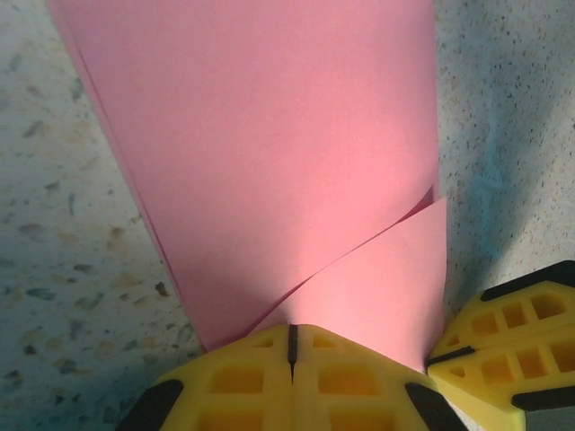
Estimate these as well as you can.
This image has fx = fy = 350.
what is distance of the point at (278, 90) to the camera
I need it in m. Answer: 0.080 meters
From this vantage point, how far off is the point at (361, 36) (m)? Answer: 0.093 meters
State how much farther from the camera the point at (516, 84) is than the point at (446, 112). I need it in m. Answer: 0.034 meters
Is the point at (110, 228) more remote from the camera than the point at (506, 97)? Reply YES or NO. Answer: NO
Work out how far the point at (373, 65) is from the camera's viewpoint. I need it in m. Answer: 0.098 meters
